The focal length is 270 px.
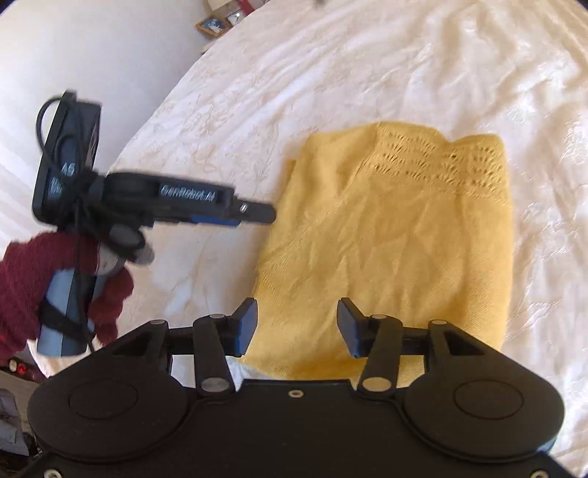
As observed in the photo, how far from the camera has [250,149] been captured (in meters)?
0.336

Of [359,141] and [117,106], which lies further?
[117,106]

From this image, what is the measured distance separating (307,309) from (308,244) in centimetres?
5.4

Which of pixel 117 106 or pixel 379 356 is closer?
pixel 379 356

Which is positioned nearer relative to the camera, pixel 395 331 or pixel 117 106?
pixel 395 331

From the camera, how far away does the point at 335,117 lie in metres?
0.293

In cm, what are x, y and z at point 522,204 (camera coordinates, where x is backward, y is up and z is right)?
(-16.5, 3.3, 18.1)

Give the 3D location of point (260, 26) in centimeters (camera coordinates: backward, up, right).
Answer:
(-60.1, 63.5, -11.3)

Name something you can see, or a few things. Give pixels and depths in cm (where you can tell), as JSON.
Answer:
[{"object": "floor", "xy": [24, 399]}, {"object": "dark red glove", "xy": [22, 290]}, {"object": "bedspread", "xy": [367, 62], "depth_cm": 32.1}]

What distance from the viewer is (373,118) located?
0.268m

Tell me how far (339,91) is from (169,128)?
14.64 inches

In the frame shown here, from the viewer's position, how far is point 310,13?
1.706 ft

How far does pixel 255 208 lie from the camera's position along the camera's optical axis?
201 mm

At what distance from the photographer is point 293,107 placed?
0.338 m

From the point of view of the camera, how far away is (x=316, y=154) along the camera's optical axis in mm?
252

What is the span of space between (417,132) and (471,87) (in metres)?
0.125

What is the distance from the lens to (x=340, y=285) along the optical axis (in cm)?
19.7

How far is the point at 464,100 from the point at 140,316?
45.1cm
